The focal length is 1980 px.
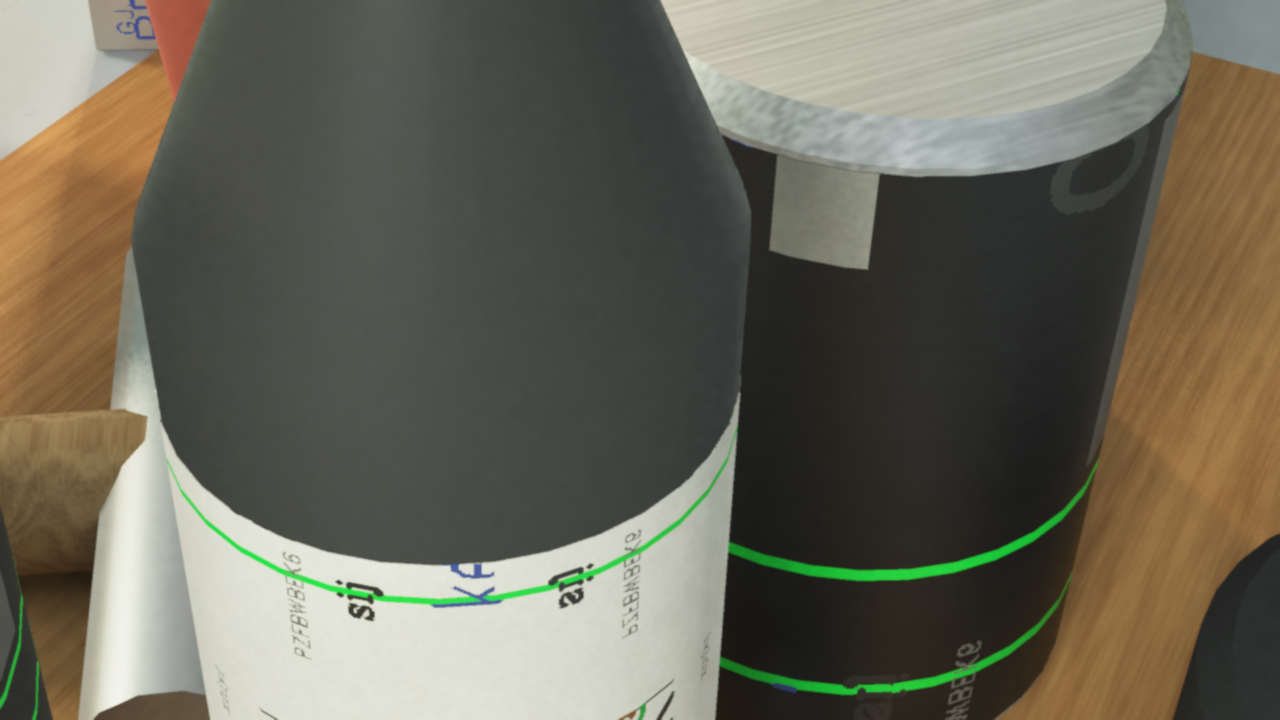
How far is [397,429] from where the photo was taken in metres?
0.16

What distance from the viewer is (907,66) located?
22.8 centimetres

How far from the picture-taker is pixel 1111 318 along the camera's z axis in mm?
250

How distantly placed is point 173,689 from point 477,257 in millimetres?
127

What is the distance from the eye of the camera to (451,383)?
159 mm

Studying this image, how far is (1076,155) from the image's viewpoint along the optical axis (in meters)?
0.22

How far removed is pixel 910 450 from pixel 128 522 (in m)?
0.12

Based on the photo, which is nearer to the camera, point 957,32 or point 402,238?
point 402,238

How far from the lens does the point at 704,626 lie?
0.652 ft

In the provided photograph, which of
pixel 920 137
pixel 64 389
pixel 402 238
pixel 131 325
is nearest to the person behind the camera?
pixel 402 238

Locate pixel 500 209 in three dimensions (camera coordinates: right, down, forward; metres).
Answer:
(-0.011, -0.012, 0.156)

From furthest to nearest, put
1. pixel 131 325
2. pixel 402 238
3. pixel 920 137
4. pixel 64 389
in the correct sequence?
pixel 64 389 > pixel 131 325 > pixel 920 137 > pixel 402 238

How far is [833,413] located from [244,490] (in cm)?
9.1

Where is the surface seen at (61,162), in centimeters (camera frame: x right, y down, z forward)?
(-11.8, -4.0, 40.4)

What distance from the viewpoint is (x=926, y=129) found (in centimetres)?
22.0

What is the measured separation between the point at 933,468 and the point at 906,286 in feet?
0.10

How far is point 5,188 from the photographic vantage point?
39.6cm

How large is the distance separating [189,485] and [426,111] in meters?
0.05

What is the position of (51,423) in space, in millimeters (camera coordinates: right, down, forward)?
(-90, 10, 304)

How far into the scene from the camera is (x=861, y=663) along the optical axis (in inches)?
10.64

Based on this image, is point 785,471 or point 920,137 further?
point 785,471

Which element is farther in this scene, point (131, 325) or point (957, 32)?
point (131, 325)

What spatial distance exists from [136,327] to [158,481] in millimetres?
41
